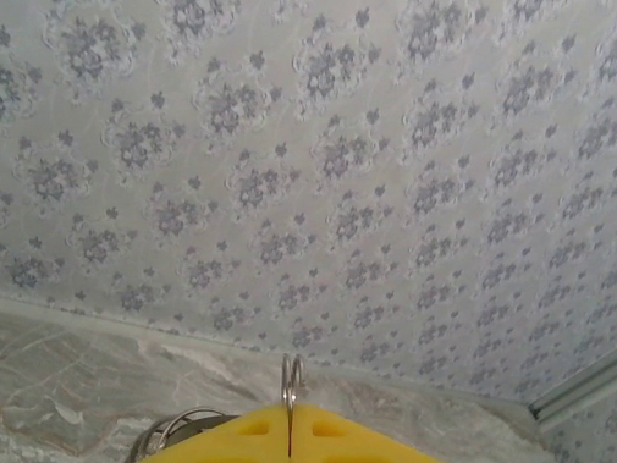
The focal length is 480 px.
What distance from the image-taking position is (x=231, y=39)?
372 mm

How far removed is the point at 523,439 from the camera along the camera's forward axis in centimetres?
79.8

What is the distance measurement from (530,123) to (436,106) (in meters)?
0.103

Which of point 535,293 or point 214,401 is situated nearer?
point 214,401

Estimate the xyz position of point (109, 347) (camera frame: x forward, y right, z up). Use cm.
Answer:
(51.4, -22.1, -12.9)

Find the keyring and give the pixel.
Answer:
[291, 381]

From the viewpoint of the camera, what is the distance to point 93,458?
422 mm

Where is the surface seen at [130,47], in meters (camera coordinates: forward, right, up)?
(0.361, -0.135, 0.140)

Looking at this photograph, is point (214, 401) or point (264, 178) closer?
point (264, 178)

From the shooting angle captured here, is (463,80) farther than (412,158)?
No

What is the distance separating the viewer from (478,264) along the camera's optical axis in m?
0.605

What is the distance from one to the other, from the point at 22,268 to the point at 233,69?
308 mm

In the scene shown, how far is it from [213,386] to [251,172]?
0.262 metres

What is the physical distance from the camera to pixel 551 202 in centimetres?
55.2

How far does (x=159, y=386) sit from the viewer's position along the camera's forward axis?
1.680ft

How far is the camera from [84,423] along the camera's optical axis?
44.1 cm

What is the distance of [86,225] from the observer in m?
0.462

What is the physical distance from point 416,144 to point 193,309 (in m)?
0.317
